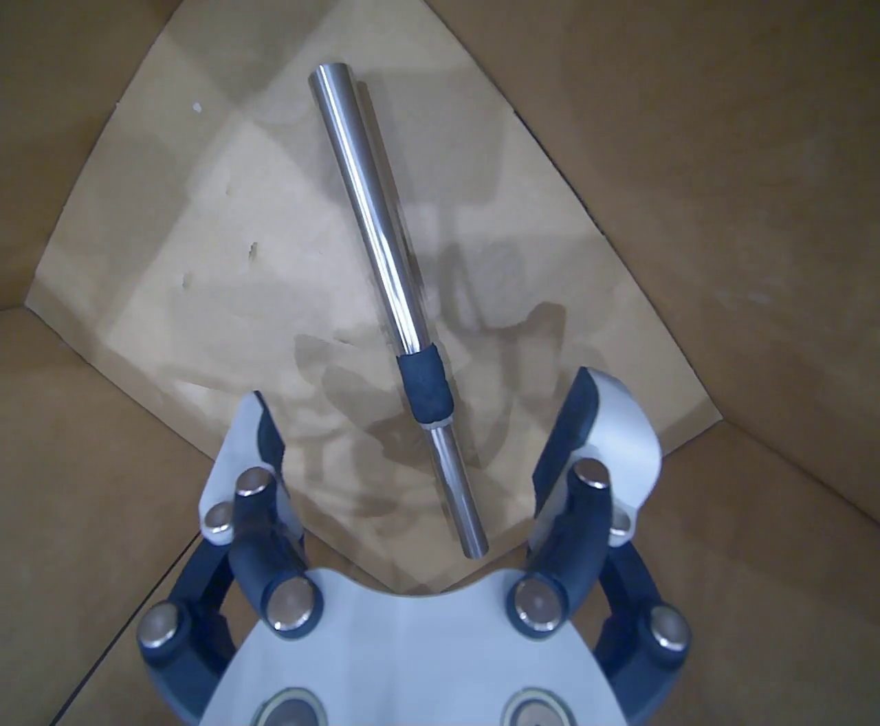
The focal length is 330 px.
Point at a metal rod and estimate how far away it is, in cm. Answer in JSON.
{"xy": [375, 227], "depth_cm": 12.3}
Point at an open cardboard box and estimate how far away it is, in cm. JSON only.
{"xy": [172, 290], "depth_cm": 14.8}
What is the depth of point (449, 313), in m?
0.148
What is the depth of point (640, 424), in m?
0.083
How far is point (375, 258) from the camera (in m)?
0.128
